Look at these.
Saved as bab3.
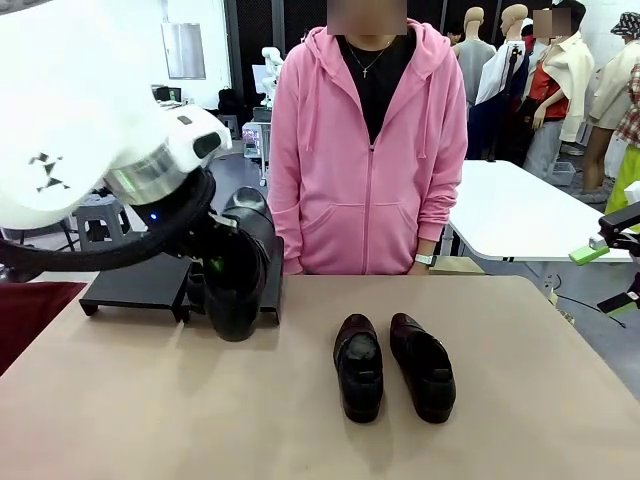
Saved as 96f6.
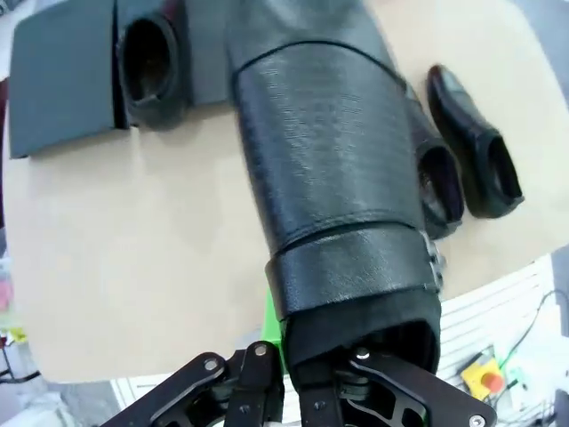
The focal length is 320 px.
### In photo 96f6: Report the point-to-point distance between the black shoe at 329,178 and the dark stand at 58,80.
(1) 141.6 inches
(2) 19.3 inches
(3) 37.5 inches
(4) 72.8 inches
2

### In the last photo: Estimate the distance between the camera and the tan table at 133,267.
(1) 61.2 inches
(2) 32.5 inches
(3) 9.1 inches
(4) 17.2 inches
4

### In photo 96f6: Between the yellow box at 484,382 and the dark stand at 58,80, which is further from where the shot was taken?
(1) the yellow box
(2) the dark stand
1

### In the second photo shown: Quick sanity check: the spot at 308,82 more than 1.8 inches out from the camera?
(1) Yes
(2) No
1

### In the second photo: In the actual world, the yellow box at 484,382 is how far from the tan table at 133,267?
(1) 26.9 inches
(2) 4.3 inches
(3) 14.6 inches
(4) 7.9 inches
1

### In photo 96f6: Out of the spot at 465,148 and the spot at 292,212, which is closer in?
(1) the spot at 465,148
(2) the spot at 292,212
2

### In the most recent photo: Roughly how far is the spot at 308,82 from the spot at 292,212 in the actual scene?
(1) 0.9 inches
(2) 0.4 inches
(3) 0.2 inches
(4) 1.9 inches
4

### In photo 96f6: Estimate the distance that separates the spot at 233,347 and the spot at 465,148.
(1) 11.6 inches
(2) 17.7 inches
2

